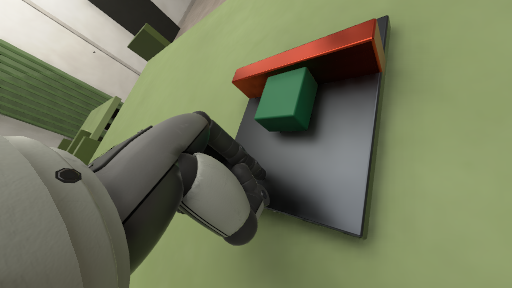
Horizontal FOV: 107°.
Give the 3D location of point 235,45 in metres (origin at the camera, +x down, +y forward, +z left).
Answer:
(-0.187, 0.364, 0.039)

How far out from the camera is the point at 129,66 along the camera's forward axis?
157.55 inches

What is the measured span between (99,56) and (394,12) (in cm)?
491.6

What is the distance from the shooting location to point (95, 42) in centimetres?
364.7

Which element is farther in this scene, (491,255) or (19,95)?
(19,95)

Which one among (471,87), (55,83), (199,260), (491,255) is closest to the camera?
(491,255)

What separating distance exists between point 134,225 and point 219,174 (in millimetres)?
34

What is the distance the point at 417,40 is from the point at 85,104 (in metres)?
4.691

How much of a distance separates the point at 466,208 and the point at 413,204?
0.069 feet

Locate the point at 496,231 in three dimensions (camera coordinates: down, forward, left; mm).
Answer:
(41, 89, -111)

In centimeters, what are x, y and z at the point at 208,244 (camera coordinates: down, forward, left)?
(10.2, 19.5, 4.8)

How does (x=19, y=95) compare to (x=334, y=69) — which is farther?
(x=19, y=95)

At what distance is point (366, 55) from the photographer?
0.134 meters

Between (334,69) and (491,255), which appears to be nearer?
(491,255)

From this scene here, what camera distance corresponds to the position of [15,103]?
2.903 metres

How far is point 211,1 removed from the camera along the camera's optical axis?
392.3 cm

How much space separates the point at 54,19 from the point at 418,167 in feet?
16.704

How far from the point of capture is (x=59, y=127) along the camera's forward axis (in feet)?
10.662

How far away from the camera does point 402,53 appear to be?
0.501 ft

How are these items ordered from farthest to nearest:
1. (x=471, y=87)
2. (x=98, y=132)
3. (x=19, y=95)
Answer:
(x=19, y=95)
(x=98, y=132)
(x=471, y=87)

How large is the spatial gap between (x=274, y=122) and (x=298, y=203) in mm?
69

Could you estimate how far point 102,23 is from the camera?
3.720 m

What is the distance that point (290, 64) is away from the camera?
16.4 cm
